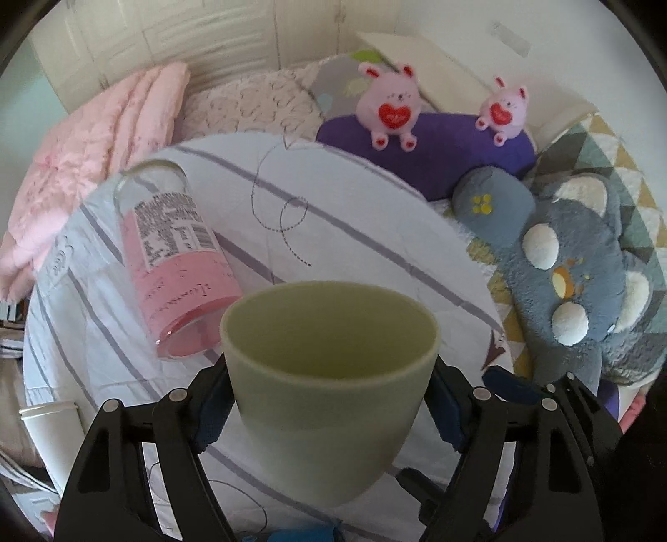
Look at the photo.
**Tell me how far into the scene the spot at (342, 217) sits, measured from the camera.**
7.6 inches

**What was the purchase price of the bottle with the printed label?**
The price of the bottle cannot be determined from the photo.

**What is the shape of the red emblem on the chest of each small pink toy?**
The red emblem is heart-shaped.

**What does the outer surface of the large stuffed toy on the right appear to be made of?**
Soft plush fabric.

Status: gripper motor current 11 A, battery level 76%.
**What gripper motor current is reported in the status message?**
The reported gripper motor current is 11 A.

